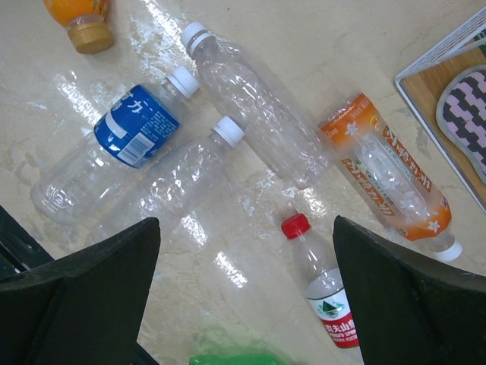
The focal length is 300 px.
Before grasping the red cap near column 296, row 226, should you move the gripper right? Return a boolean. True
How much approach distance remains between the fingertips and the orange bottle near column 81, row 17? Looks like 24.3 centimetres.
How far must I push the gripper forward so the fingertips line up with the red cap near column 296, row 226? Approx. 10.1 centimetres.
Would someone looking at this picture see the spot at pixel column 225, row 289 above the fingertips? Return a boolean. False.
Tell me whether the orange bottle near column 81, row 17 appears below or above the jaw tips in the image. The orange bottle near column 81, row 17 appears above the jaw tips in the image.
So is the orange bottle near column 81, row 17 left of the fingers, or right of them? Left, that's it.
